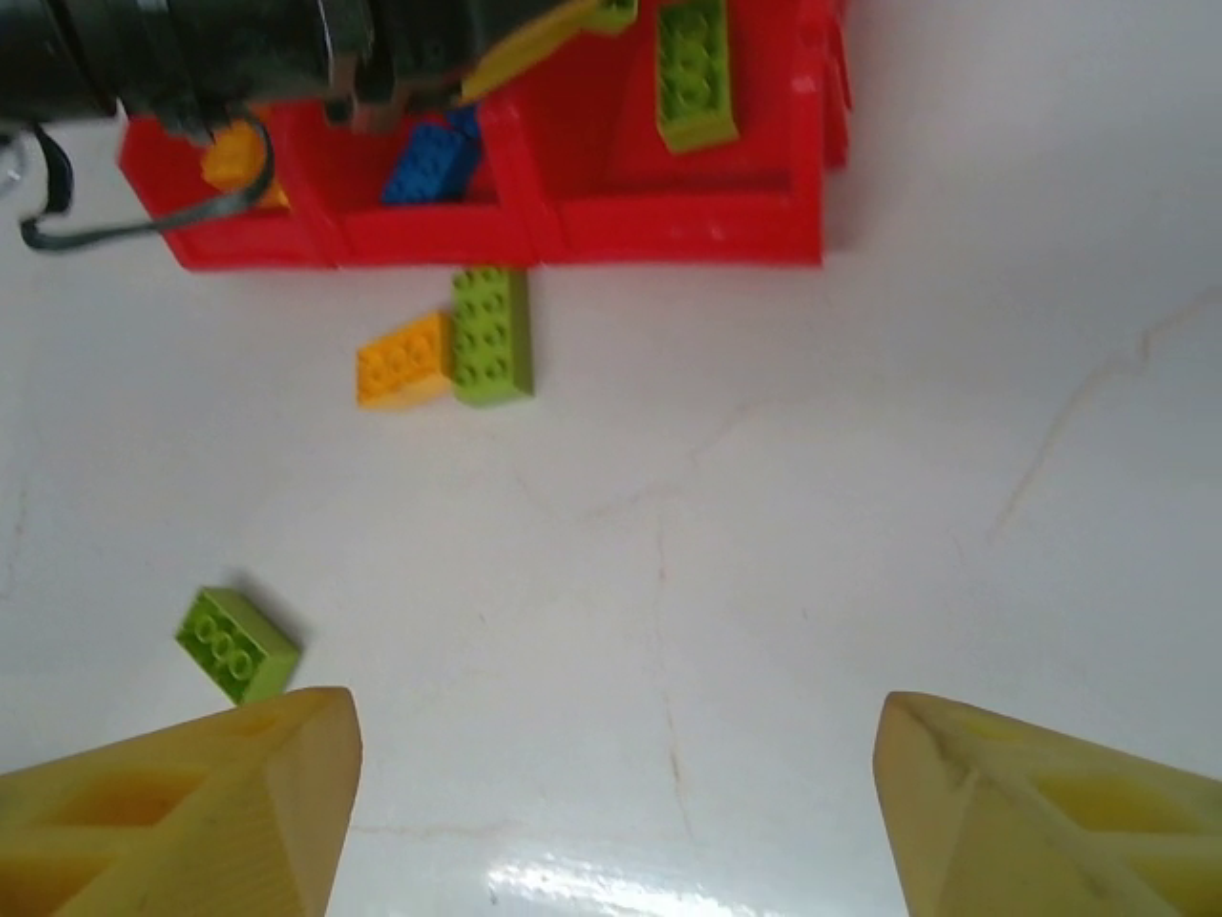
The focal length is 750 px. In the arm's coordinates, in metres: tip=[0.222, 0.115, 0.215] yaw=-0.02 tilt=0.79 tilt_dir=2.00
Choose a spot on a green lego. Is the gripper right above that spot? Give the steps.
Green lego: at (694, 33)
Where the gripper would land: (836, 666)
Error right in the image ≈ -0.041 m
Error up in the image ≈ 0.266 m
Image right, in the arm's axes = (cos(yaw), sin(yaw)) = (cos(-0.02), sin(-0.02)) = (1.000, -0.020)
Image up, in the arm's axes = (-sin(yaw), cos(yaw)) = (0.020, 1.000)
Move = error right × image right + error up × image up = -0.041 × (1.000, -0.020) + 0.266 × (0.020, 1.000) = (-0.036, 0.267) m
Goal = tip + move = (0.222, 0.115) + (-0.036, 0.267) = (0.186, 0.382) m
Distance to move = √((-0.036)² + 0.267²) = 0.269 m
Lined up (within 0.02 m)? 0.269 ≥ 0.02, so no
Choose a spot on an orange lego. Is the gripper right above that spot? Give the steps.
Orange lego: at (405, 367)
Where the gripper would land: (836, 666)
Error right in the image ≈ -0.188 m
Error up in the image ≈ 0.133 m
Image right, in the arm's axes = (cos(yaw), sin(yaw)) = (cos(-0.02), sin(-0.02)) = (1.000, -0.020)
Image up, in the arm's axes = (-sin(yaw), cos(yaw)) = (0.020, 1.000)
Move = error right × image right + error up × image up = -0.188 × (1.000, -0.020) + 0.133 × (0.020, 1.000) = (-0.185, 0.137) m
Goal = tip + move = (0.222, 0.115) + (-0.185, 0.137) = (0.037, 0.252) m
Distance to move = √((-0.185)² + 0.137²) = 0.230 m
Lined up (within 0.02 m)? 0.230 ≥ 0.02, so no
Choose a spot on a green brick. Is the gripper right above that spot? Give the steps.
Green brick: at (235, 644)
Where the gripper would land: (836, 666)
Error right in the image ≈ -0.287 m
Error up in the image ≈ 0.003 m
Image right, in the arm's axes = (cos(yaw), sin(yaw)) = (cos(-0.02), sin(-0.02)) = (1.000, -0.020)
Image up, in the arm's axes = (-sin(yaw), cos(yaw)) = (0.020, 1.000)
Move = error right × image right + error up × image up = -0.287 × (1.000, -0.020) + 0.003 × (0.020, 1.000) = (-0.287, 0.009) m
Goal = tip + move = (0.222, 0.115) + (-0.287, 0.009) = (-0.065, 0.124) m
Distance to move = √((-0.287)² + 0.009²) = 0.287 m
Lined up (within 0.02 m)? 0.287 ≥ 0.02, so no
